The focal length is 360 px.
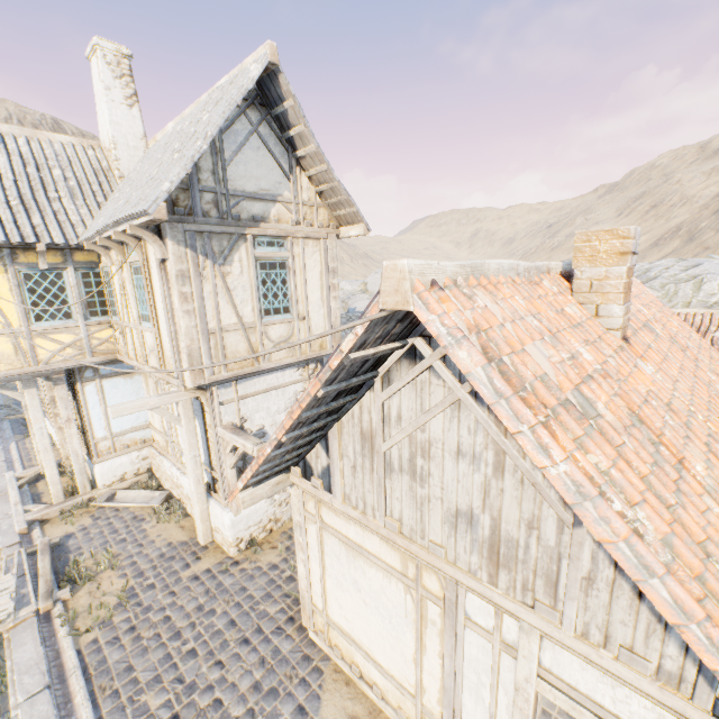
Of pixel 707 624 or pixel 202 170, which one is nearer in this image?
pixel 707 624

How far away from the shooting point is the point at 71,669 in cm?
574

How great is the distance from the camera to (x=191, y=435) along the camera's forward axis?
782 centimetres

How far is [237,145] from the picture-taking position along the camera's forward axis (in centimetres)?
708

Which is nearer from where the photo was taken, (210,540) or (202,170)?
(202,170)

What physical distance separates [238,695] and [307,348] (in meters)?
6.34

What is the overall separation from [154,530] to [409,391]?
868 cm

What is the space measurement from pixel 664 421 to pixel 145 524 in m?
10.8

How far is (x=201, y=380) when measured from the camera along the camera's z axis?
7.05 meters

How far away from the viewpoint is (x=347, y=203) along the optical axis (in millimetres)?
8516

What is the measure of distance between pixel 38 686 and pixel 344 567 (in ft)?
16.5

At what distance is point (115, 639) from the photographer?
623cm

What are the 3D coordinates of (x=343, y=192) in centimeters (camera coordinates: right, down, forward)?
(-37, -384, 827)

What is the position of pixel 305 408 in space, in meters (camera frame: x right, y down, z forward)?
(-0.52, 0.46, 3.42)

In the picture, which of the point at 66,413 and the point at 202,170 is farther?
the point at 66,413

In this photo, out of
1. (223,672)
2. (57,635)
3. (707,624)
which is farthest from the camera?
(57,635)

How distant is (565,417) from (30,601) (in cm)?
988

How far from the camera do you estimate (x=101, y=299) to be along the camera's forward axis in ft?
31.0

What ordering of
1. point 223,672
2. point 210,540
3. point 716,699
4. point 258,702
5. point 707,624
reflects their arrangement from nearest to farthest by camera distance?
point 707,624
point 716,699
point 258,702
point 223,672
point 210,540

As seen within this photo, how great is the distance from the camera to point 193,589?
720 centimetres

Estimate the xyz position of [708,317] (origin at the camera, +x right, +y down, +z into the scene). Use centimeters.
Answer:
(1036, -125, 1068)

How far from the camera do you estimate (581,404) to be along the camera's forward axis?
2.46m

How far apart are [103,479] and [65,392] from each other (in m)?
2.72
